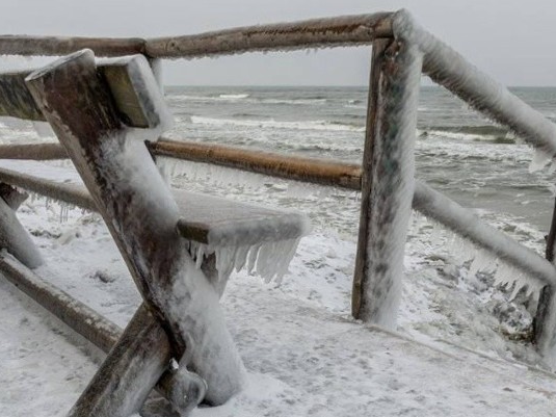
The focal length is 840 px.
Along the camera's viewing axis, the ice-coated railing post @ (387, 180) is 3.19m out.
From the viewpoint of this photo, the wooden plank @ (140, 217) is 2.51m away.
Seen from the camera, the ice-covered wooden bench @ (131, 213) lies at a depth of 2.50m.
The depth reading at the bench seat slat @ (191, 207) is 2.72m.
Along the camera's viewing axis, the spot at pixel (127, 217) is 2.50m out.
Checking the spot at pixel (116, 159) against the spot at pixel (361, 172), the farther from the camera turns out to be the spot at pixel (361, 172).
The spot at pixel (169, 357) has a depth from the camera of 2.73m.
